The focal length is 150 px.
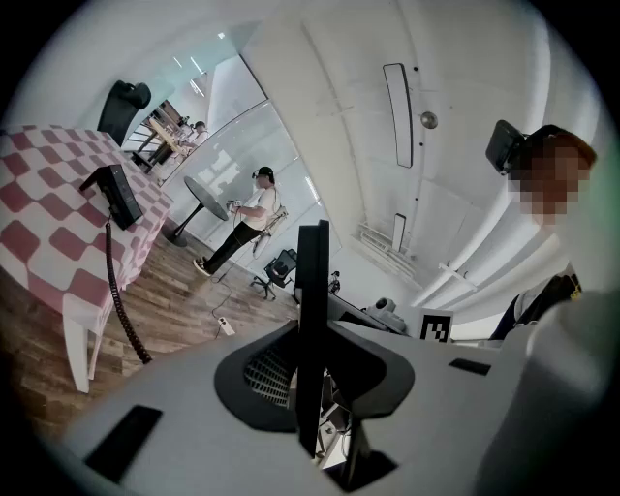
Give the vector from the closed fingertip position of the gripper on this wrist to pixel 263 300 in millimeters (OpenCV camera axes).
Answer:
(-855, 929, 2641)

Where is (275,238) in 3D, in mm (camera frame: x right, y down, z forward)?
(-683, -259, 3137)

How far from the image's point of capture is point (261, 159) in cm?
213.4

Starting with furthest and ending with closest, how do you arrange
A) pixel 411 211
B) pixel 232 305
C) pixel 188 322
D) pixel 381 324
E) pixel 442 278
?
pixel 411 211
pixel 232 305
pixel 442 278
pixel 188 322
pixel 381 324

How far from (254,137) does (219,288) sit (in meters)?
2.301

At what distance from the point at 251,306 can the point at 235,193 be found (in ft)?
6.117

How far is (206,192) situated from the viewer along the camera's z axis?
1682mm

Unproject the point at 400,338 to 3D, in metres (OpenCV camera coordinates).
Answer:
(0.055, 0.052, 0.071)

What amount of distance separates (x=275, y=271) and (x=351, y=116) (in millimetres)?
3459

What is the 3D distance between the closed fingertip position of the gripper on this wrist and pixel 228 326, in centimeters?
163.9

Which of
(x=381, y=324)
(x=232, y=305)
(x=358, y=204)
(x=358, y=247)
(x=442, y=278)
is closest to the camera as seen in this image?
(x=381, y=324)

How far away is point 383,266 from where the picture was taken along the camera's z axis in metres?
4.108

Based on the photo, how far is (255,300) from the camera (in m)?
2.441

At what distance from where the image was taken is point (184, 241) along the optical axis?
169.6cm

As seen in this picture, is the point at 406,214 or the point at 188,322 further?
the point at 406,214

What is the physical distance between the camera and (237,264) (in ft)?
9.681

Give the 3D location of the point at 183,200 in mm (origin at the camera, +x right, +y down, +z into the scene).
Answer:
(-1877, -773, 1792)

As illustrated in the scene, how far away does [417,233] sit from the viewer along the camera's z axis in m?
2.960

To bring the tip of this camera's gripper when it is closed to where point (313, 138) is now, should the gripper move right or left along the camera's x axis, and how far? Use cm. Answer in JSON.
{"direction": "right", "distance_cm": 10.4}

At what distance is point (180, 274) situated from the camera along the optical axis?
131.4 cm

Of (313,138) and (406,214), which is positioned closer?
(313,138)

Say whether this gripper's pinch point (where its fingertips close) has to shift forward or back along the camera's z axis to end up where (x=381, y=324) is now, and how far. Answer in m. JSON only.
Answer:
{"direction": "forward", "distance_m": 0.022}

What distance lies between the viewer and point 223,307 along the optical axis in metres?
1.584

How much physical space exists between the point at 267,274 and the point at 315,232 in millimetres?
3138

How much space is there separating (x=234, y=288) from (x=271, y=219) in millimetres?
1252

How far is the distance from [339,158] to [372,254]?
277.9 cm

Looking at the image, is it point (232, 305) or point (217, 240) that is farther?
point (217, 240)
